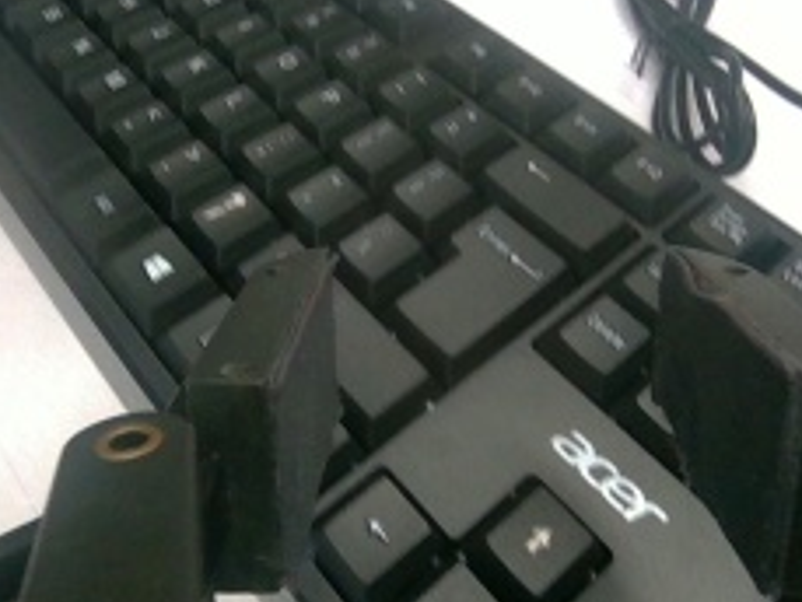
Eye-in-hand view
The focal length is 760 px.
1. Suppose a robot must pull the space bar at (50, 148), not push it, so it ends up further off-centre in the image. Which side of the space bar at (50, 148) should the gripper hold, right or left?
left
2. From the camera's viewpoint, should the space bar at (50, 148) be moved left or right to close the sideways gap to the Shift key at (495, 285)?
right
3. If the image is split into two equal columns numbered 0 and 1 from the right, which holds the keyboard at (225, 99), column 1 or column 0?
column 1
